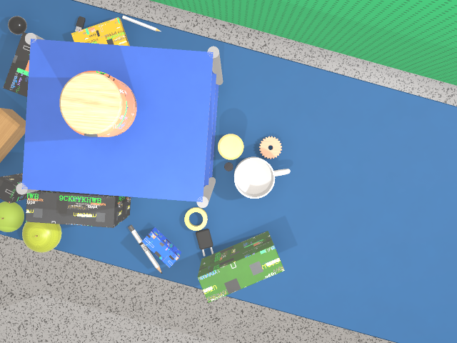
camera depth of the box at (76, 209): 1.3m
